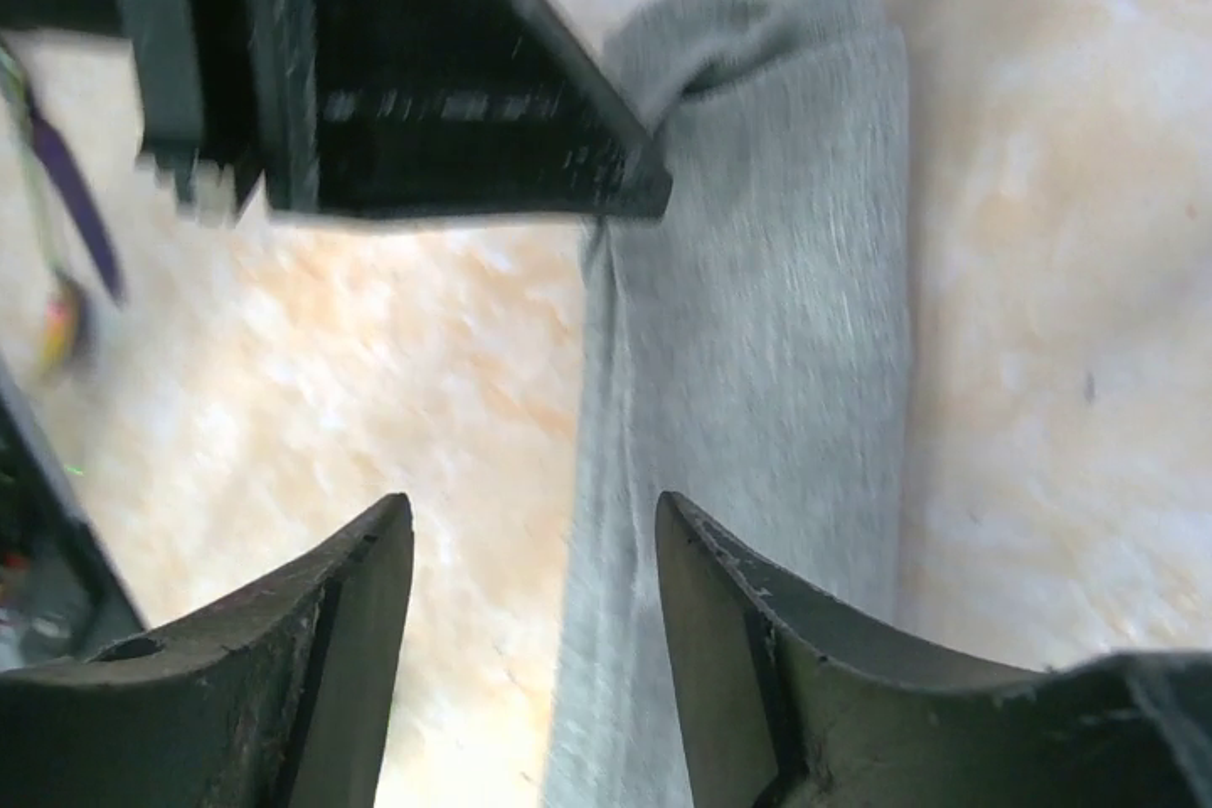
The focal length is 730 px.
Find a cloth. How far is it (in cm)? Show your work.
Location: (748, 295)
Edge pixels: (583, 394), (904, 418)
Apparent size = sqrt((904 - 583)**2 + (418 - 394)**2) = 322 px
True size ~ 9.1 cm
Distance = focal length * true size / apparent size = 730 * 9.1 / 322 = 20.6 cm
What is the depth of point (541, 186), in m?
0.157
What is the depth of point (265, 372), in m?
0.318
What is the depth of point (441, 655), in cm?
27.5
